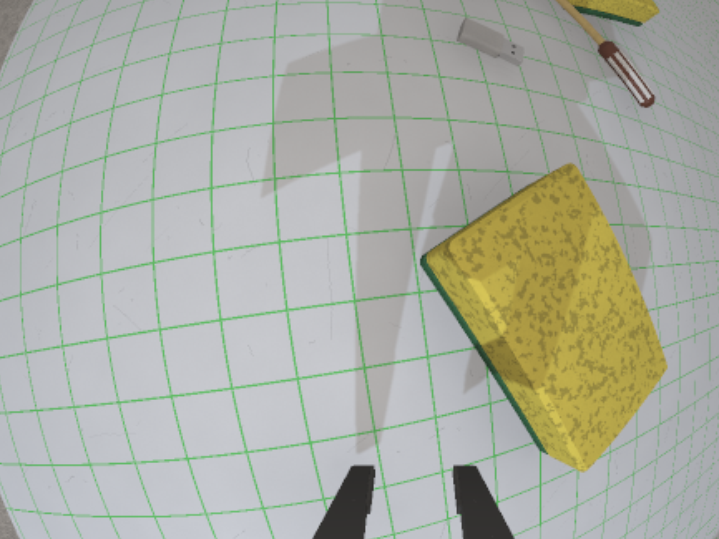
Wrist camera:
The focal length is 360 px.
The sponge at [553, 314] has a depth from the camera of 99 mm.
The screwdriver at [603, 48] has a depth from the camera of 154 mm.
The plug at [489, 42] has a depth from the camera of 138 mm.
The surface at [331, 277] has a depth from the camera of 121 mm.
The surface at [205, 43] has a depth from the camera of 125 mm.
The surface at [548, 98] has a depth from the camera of 148 mm.
